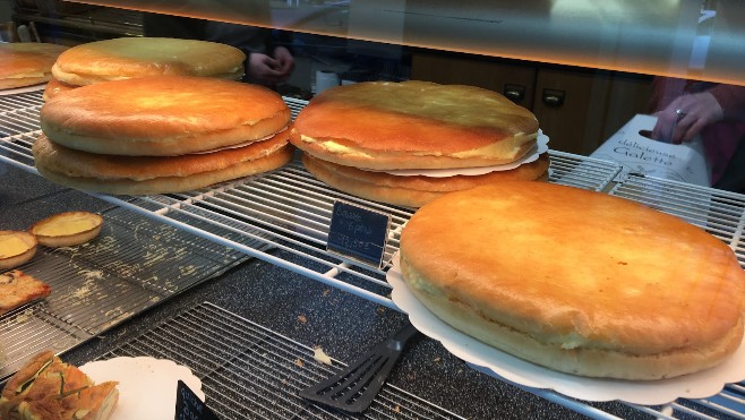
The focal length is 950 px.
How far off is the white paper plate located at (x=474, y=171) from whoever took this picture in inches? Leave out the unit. 34
